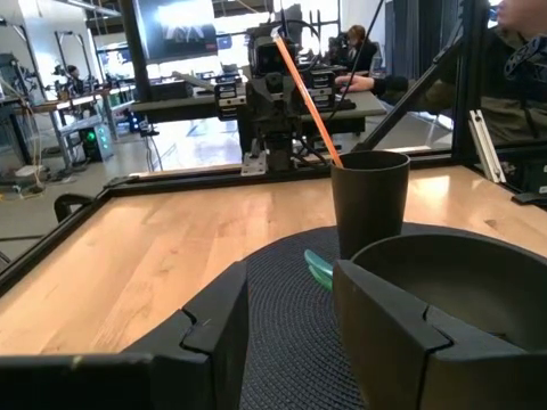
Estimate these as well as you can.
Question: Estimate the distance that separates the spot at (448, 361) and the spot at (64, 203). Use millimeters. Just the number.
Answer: 763

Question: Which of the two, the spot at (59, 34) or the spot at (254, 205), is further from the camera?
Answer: spot at (59, 34)

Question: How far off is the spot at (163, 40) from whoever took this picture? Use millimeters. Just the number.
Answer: 1175

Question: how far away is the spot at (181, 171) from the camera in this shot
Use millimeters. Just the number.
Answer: 847

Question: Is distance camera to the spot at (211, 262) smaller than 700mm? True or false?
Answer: true

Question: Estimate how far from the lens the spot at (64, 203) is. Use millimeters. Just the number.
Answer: 686

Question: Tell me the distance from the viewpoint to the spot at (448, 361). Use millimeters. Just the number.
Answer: 55

